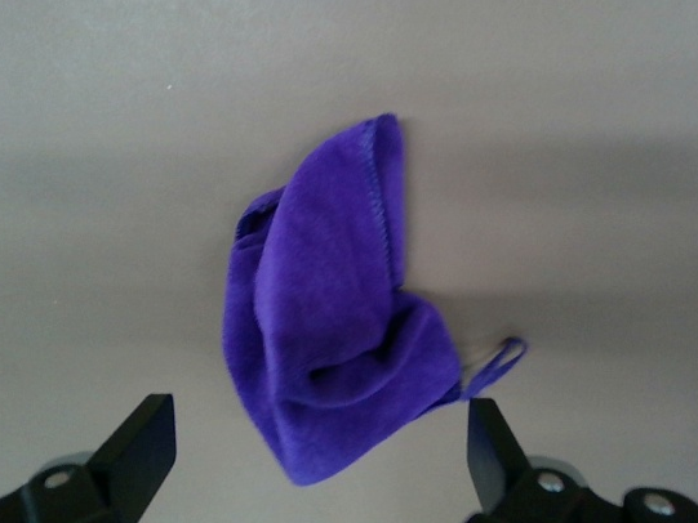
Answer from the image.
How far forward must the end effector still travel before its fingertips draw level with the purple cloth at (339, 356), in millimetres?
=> approx. 53 mm
